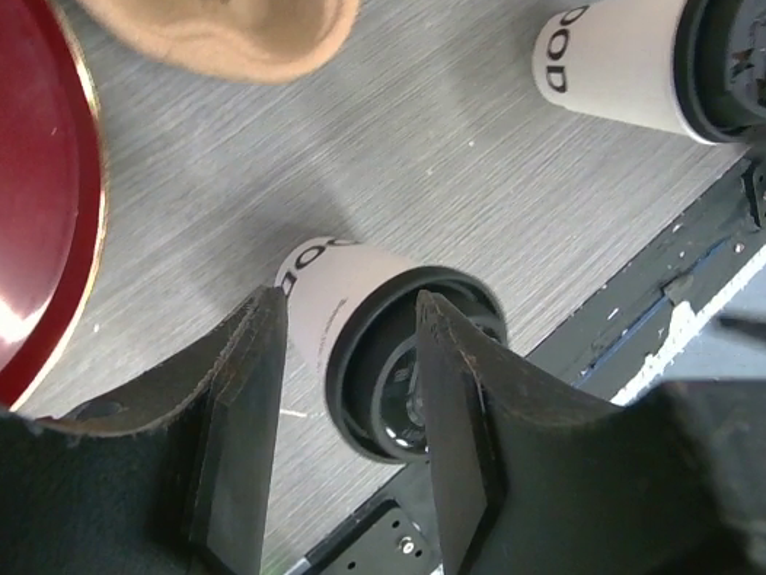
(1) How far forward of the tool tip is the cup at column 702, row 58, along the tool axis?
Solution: About 14.6 cm, forward only.
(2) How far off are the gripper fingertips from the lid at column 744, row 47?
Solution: My estimate: 23.7 cm.
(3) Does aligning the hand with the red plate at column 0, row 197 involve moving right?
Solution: No
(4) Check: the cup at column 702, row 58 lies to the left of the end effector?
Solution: No
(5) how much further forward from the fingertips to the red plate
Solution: 8.8 cm in the pointing direction.
